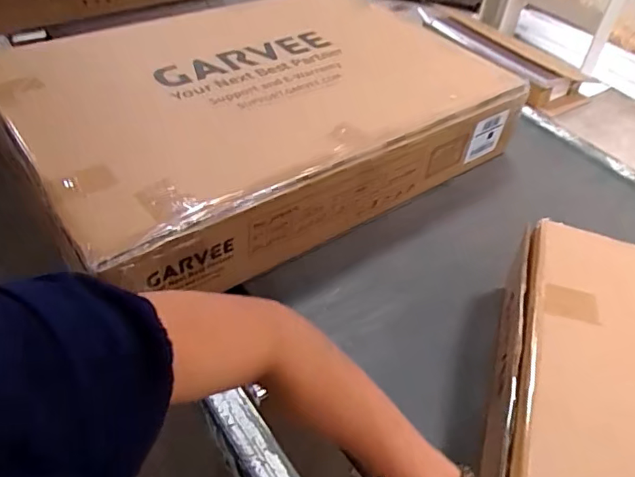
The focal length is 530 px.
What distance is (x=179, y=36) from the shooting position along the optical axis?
0.981 meters

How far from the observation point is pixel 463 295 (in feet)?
2.854

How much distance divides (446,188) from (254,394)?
0.589 m

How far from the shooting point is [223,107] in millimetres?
903

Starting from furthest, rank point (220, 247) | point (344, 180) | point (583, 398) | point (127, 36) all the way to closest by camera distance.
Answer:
point (127, 36)
point (344, 180)
point (220, 247)
point (583, 398)

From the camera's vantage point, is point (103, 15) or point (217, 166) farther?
point (103, 15)

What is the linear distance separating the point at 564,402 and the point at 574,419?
0.020m

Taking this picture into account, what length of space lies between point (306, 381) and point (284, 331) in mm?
42

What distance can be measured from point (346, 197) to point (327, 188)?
0.232 ft

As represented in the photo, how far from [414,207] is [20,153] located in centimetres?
68.7

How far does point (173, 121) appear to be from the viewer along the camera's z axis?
909 mm

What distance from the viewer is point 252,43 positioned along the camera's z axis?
1020mm

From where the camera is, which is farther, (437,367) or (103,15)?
(103,15)

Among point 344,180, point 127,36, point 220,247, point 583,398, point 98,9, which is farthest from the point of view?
point 98,9

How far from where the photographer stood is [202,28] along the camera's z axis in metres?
1.015

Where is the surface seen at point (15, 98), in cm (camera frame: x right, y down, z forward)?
(-49.9, -23.1, 88.3)

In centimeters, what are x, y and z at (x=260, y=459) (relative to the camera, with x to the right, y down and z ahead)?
(-7.1, 27.4, 66.0)

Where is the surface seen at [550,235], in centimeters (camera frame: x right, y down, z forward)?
(33.2, -0.5, 74.0)

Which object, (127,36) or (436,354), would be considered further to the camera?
(127,36)

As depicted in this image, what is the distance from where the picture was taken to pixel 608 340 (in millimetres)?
619

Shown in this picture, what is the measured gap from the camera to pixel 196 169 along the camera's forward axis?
0.971 meters

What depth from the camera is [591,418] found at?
57.3cm

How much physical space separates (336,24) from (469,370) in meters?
0.737
